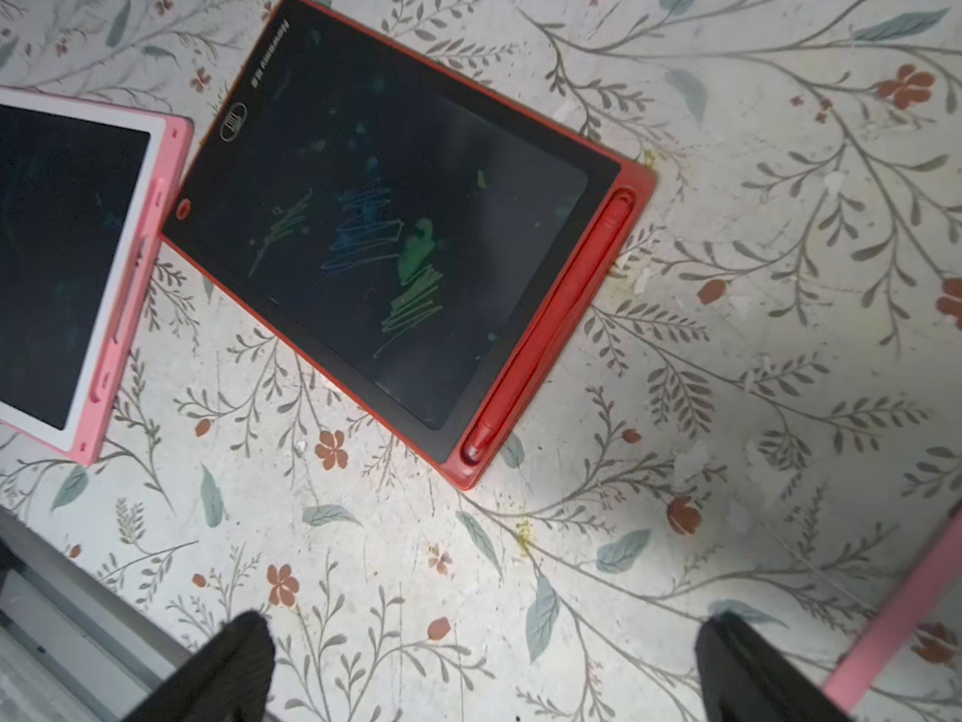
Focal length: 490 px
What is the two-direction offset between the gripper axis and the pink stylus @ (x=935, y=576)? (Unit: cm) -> 14.4 cm right, then 4.2 cm down
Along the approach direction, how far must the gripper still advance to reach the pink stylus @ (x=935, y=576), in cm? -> Approx. 5.2 cm
